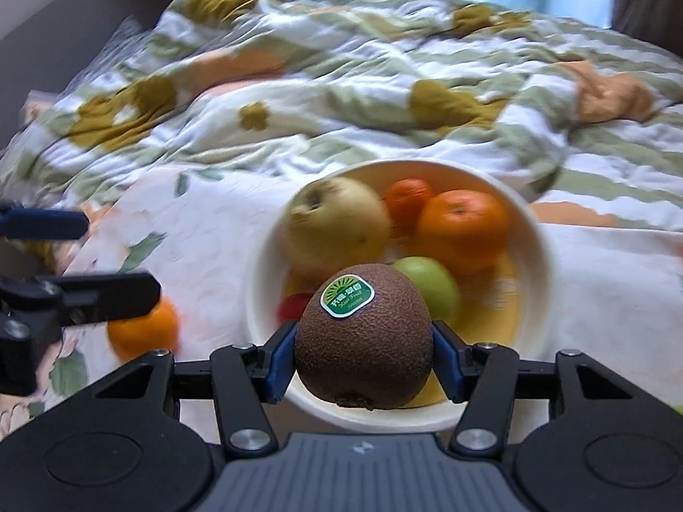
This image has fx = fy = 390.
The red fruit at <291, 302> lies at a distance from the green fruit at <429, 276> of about 9 centimeters.
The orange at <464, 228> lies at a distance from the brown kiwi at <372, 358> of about 13 centimeters.
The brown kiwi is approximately 4 centimeters in width.
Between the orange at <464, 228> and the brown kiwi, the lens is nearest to the brown kiwi.
